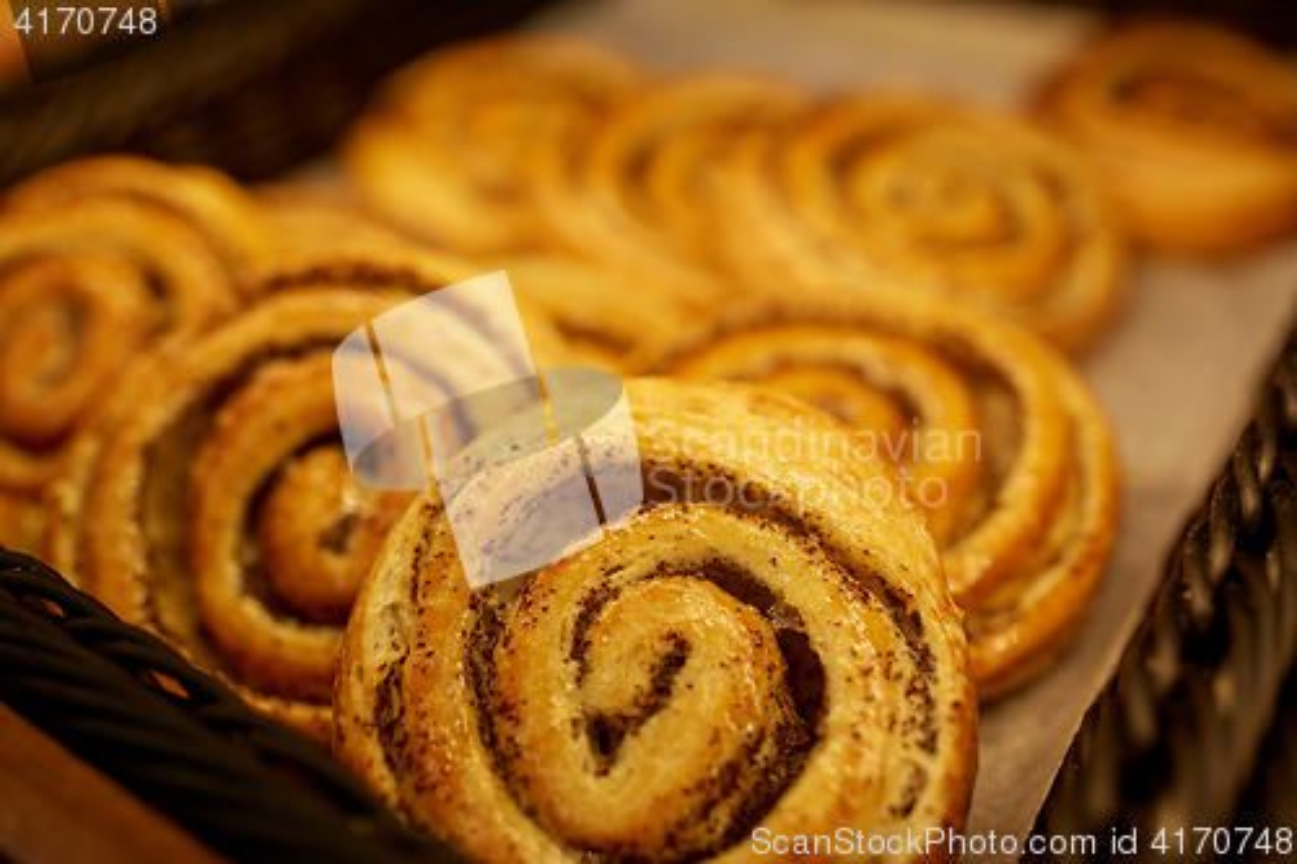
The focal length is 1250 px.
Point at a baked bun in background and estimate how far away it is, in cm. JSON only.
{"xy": [950, 447], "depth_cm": 27.1}
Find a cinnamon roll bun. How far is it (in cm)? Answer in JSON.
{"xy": [252, 489], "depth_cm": 25.0}
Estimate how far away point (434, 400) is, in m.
0.243
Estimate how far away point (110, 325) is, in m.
0.289
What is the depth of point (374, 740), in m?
0.200
